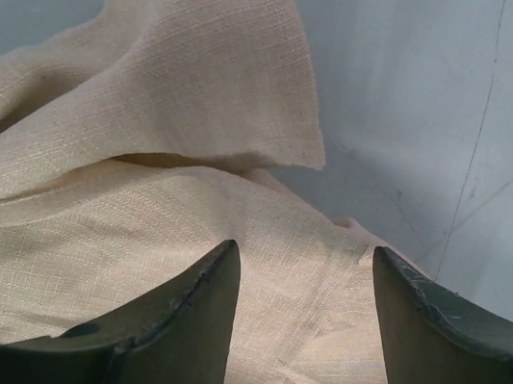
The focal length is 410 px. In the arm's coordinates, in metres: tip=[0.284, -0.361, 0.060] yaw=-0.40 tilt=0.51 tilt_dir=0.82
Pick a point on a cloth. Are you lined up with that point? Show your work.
Cloth: pixel (85, 154)
Going straight down, the gripper lands at: (298, 246)
Error right in the image ~ -0.066 m
Error up in the image ~ 0.041 m
Image right, in the arm's axes = (cos(yaw), sin(yaw)) = (cos(-0.40), sin(-0.40)) = (0.921, -0.389)
Image up, in the arm's axes = (-sin(yaw), cos(yaw)) = (0.389, 0.921)
Move = error right * image right + error up * image up = -0.066 * (0.921, -0.389) + 0.041 * (0.389, 0.921) = (-0.045, 0.063) m
Goal = tip + move = (0.284, -0.361) + (-0.045, 0.063) = (0.239, -0.298) m
Distance to move = sqrt((-0.045)**2 + 0.063**2) = 0.077 m
Lined up (within 0.02 m)? 0.077 >= 0.02, so no
